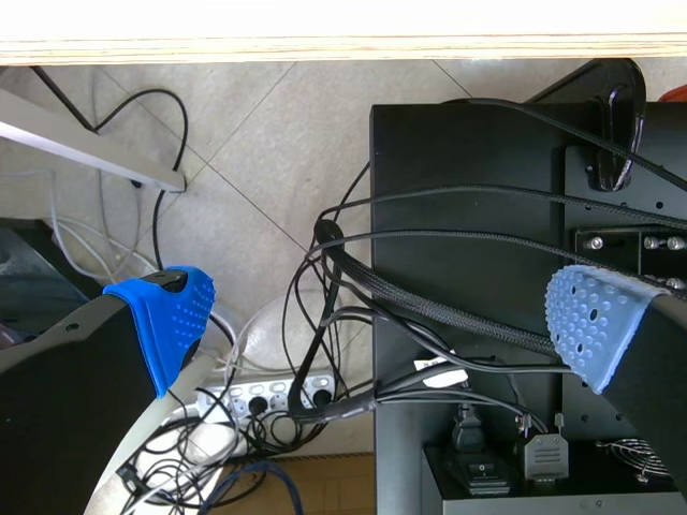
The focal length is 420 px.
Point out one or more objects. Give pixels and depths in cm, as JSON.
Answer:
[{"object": "black cabinet", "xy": [483, 269], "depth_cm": 36.5}]

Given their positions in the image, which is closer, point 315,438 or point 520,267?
point 520,267

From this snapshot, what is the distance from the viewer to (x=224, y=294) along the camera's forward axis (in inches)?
34.41

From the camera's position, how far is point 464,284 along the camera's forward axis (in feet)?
1.20

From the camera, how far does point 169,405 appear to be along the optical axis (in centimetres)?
63.9

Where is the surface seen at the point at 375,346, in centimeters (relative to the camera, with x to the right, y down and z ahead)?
(2.5, 7.0, 36.7)

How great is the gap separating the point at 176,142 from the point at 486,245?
0.71 meters

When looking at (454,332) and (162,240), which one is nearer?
(454,332)

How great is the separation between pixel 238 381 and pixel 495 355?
0.63m

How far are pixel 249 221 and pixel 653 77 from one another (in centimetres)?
84.3

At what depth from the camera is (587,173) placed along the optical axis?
0.35m

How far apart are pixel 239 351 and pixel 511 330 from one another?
0.66 metres

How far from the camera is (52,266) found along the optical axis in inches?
29.60

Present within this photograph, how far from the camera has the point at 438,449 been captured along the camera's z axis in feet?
1.20

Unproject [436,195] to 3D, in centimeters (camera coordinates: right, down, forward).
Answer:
(7.7, -6.0, 36.0)

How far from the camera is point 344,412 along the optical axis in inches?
14.69

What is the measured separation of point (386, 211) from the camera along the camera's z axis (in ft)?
1.19

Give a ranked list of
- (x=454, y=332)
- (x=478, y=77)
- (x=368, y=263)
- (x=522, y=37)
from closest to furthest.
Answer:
(x=522, y=37) < (x=454, y=332) < (x=368, y=263) < (x=478, y=77)
